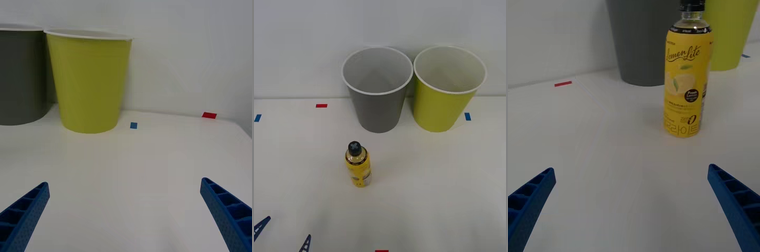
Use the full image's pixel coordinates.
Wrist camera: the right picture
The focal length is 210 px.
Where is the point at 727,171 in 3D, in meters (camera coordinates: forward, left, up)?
(0.272, -0.121, -0.059)

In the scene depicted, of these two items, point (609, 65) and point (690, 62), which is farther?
point (609, 65)

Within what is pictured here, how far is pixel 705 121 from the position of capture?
0.373 m

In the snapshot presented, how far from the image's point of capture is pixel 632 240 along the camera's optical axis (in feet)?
0.689

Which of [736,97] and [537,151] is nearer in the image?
[537,151]

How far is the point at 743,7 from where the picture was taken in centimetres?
46.1

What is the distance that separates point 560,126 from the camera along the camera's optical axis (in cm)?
39.2

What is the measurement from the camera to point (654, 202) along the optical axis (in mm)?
243

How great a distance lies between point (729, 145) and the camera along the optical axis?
314mm

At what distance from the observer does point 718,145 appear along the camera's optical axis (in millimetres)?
316

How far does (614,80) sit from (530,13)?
0.255 m

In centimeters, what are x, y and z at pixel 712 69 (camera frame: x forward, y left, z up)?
(56.6, -21.9, 15.8)

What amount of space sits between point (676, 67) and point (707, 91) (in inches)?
8.84

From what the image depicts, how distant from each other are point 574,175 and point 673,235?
0.149 metres

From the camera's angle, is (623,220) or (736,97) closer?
(623,220)

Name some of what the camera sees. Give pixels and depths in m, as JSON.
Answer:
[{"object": "bottle", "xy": [686, 86], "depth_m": 0.285}]

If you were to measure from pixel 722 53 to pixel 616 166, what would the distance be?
1.410 ft

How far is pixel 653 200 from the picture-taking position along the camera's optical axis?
0.806 feet
